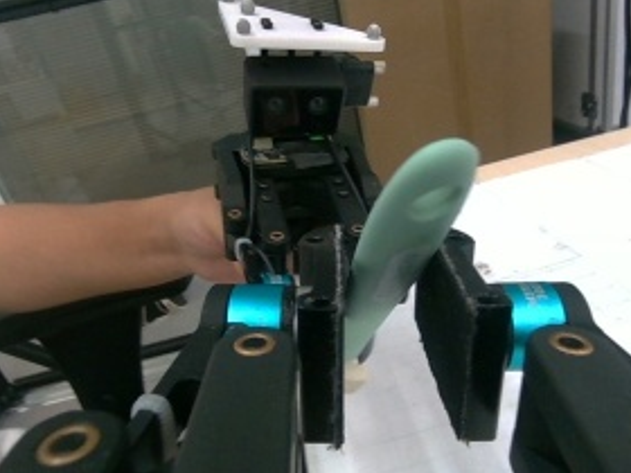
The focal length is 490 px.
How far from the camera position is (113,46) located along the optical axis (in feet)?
7.713

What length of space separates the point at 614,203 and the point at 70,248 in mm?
480

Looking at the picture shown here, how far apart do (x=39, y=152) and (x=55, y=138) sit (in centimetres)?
10.7

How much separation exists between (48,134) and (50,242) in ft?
7.877

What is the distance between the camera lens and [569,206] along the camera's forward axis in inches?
18.69

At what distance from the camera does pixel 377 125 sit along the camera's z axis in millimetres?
1916

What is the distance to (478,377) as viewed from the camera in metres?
0.078

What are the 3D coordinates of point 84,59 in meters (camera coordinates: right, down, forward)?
(-1.086, -0.834, 2.350)

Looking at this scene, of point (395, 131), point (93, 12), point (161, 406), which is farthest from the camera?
point (93, 12)

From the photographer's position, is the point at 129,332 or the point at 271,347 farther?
the point at 129,332

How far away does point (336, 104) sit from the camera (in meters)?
0.221

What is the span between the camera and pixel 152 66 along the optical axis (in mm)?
2414

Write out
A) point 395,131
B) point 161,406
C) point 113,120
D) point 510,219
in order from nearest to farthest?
point 161,406
point 510,219
point 395,131
point 113,120

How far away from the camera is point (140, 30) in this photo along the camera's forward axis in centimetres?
234.6

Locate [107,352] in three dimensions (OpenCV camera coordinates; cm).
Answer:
(-20.3, 11.3, 48.0)

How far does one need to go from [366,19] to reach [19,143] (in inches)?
70.43

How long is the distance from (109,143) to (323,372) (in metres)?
2.691

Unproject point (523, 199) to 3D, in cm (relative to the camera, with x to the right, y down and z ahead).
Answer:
(22.1, -3.9, 51.1)

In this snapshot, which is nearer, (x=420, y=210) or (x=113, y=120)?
(x=420, y=210)

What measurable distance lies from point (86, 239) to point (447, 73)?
172.6 cm

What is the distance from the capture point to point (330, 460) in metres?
0.274

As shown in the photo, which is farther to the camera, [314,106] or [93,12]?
[93,12]

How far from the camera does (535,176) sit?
0.554 meters
